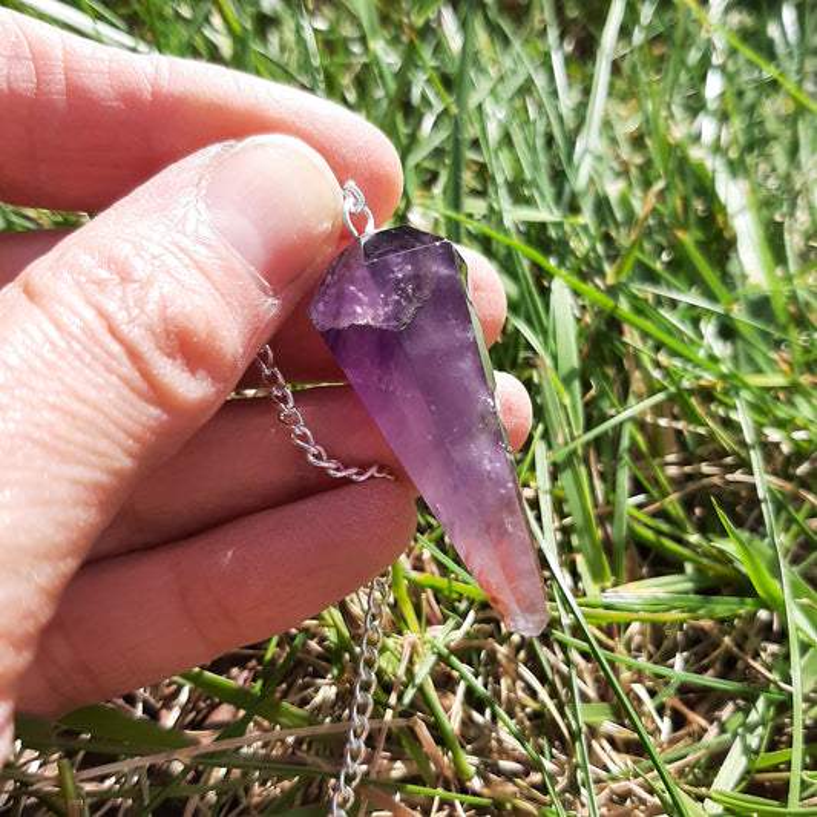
Before I go further, how long is the faceted gemstone?
Options: 3.8 centimeters | 1.7 centimeters
-> 3.8 centimeters
How far is the faceted gemstone from where the picture was taken?
Options: 43.0 centimeters | 6.4 centimeters | 22.8 centimeters | 12.1 centimeters
-> 12.1 centimeters
What's the camera's distance to the metal bail?
Options: 12.6 centimeters | 6.9 centimeters
-> 12.6 centimeters
